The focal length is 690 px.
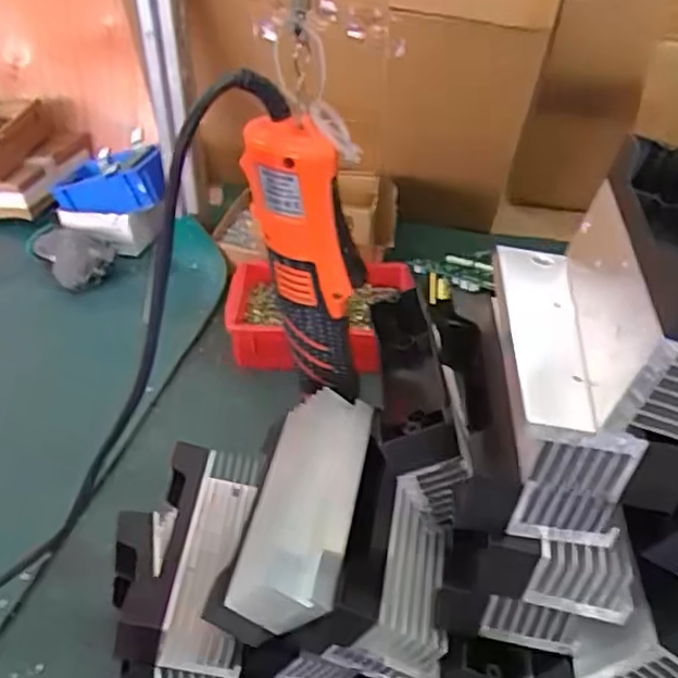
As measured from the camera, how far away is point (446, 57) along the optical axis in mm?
997

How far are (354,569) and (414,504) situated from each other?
0.042 metres

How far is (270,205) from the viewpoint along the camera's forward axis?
1.189 feet

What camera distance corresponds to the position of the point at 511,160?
46.24 inches

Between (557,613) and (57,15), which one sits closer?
(557,613)

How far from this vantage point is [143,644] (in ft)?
1.166

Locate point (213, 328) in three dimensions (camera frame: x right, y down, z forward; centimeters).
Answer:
(-14.4, -1.2, 79.6)

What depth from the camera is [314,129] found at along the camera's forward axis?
13.56 inches

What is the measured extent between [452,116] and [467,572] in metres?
0.995

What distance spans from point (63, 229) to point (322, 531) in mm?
809

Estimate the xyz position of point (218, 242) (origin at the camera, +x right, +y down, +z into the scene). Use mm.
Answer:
(-154, -123, 886)

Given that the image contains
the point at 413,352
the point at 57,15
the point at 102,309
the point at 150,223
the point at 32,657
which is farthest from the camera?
the point at 57,15

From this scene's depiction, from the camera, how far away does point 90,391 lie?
41.63 inches

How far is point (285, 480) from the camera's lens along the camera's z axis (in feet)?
1.192

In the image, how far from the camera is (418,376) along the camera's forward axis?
393mm

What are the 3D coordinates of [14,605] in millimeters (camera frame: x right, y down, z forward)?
(-251, 207, 537)

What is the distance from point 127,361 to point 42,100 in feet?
1.662

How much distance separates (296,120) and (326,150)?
0.023 metres

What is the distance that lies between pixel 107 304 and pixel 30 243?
0.151m

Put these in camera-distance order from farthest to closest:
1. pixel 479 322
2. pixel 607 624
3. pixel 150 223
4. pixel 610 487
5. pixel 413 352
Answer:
pixel 150 223 > pixel 413 352 > pixel 479 322 > pixel 607 624 > pixel 610 487

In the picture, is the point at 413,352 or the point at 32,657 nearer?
the point at 413,352

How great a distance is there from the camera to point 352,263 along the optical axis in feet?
1.276

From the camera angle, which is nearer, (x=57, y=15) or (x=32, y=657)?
(x=32, y=657)
